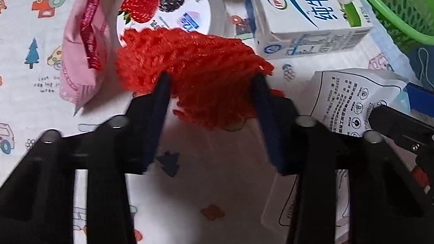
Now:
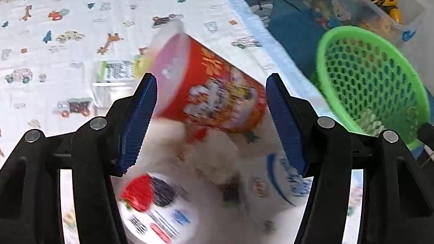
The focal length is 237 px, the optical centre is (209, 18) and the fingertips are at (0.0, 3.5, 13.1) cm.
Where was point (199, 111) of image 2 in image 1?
out of view
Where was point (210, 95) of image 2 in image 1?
out of view
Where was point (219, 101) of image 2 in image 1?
out of view
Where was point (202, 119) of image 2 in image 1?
out of view
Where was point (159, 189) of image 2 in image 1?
out of view
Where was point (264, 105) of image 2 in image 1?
out of view
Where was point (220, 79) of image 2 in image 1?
out of view
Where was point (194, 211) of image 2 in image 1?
[205, 14]
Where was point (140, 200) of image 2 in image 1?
[142, 8]
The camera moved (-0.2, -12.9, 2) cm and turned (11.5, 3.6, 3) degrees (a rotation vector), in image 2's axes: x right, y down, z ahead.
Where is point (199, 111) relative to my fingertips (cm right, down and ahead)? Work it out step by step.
In image 1: out of view, so can't triangulate
Depth by eye ≈ 17.4 cm
Right of the camera ≈ -0.7 cm
Down from the camera ≈ 7.2 cm
Offset = (right, down, depth) - fingertips = (-0.7, 7.2, 17.4) - (0.0, 3.5, 13.1) = (-0.7, 3.7, 4.3) cm
Between the fingers? no
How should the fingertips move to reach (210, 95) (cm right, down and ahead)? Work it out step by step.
In image 1: out of view, so can't triangulate
Depth by eye ≈ 17.7 cm
Right of the camera ≈ 0.1 cm
Down from the camera ≈ 5.9 cm
Offset = (right, down, depth) - fingertips = (0.1, 5.9, 17.7) - (0.0, 3.5, 13.1) = (0.1, 2.4, 4.6) cm
Between the fingers? no
